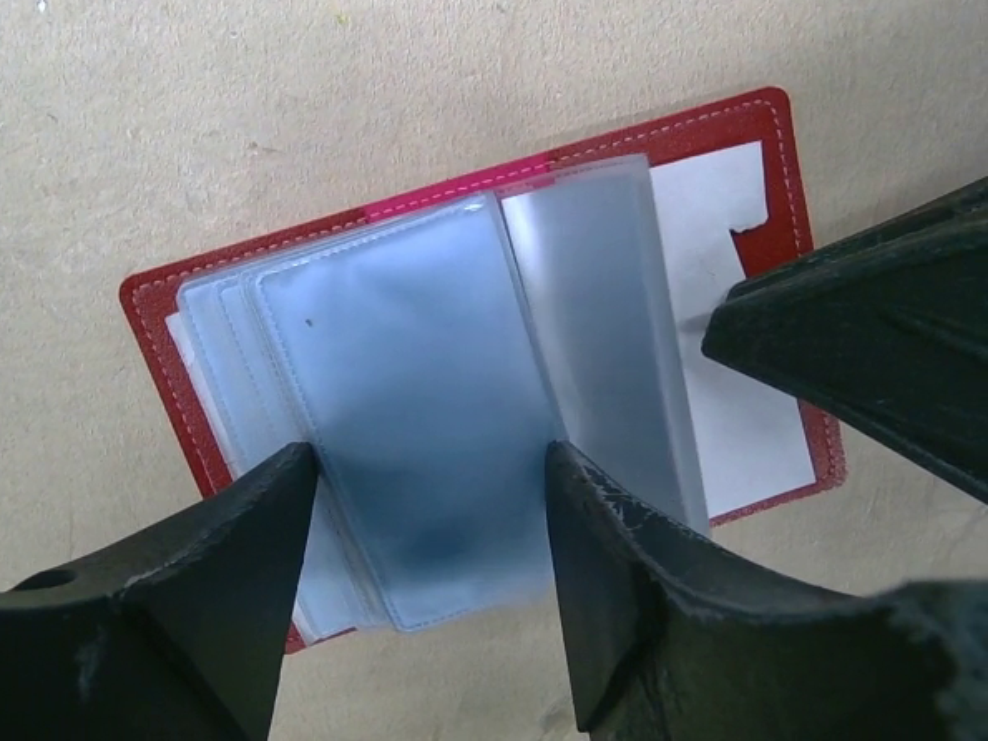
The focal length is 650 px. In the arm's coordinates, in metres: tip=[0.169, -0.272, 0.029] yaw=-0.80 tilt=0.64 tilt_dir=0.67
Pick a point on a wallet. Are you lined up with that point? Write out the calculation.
Wallet: pixel (444, 329)
Spot straight below the gripper: (429, 453)
Error right in the picture: about 0.004 m
Error up in the picture: about 0.030 m
Picture right, in the arm's axes = (cos(yaw), sin(yaw)) = (cos(-0.80), sin(-0.80)) = (0.697, -0.717)
Picture up, in the arm's axes = (-sin(yaw), cos(yaw)) = (0.717, 0.697)
Move = error right * picture right + error up * picture up = 0.004 * (0.697, -0.717) + 0.030 * (0.717, 0.697) = (0.024, 0.018) m
Goal = tip + move = (0.169, -0.272) + (0.024, 0.018) = (0.193, -0.254) m
Length of the move = sqrt(0.024^2 + 0.018^2) = 0.030 m
Lined up (within 0.02 m)? 0.030 >= 0.02, so no
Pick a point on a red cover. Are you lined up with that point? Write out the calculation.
Red cover: pixel (753, 117)
Spot straight below the gripper: (429, 453)
Error right in the picture: about 0.076 m
Error up in the picture: about 0.078 m
Picture right, in the arm's axes = (cos(yaw), sin(yaw)) = (cos(-0.80), sin(-0.80)) = (0.697, -0.717)
Picture up, in the arm's axes = (-sin(yaw), cos(yaw)) = (0.717, 0.697)
Move = error right * picture right + error up * picture up = 0.076 * (0.697, -0.717) + 0.078 * (0.717, 0.697) = (0.109, 0.000) m
Goal = tip + move = (0.169, -0.272) + (0.109, 0.000) = (0.278, -0.272) m
Length of the move = sqrt(0.109^2 + 0.000^2) = 0.109 m
Lined up (within 0.02 m)? 0.109 >= 0.02, so no
